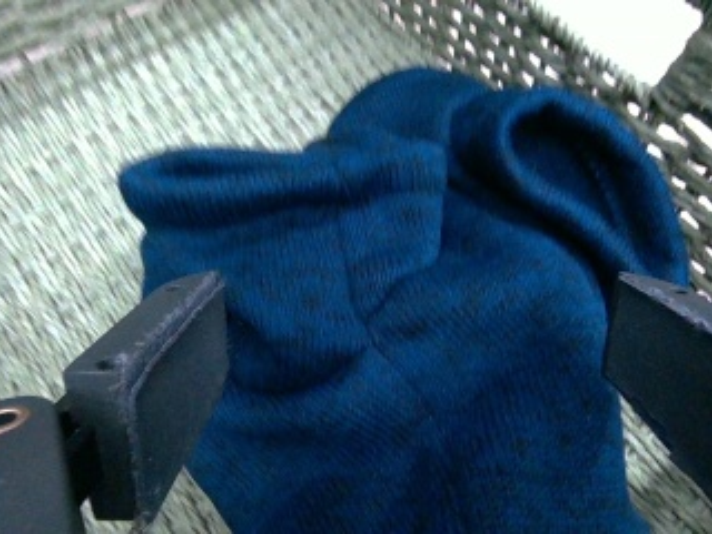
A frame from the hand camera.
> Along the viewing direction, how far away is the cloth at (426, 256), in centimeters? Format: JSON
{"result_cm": 14.2}
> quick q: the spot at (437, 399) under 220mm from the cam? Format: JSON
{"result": true}
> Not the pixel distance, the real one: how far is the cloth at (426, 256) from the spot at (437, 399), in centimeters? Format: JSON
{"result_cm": 4.2}
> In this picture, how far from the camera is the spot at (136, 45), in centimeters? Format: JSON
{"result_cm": 26.5}
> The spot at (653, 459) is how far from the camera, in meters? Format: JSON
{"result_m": 0.178}
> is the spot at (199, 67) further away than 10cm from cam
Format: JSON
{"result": true}
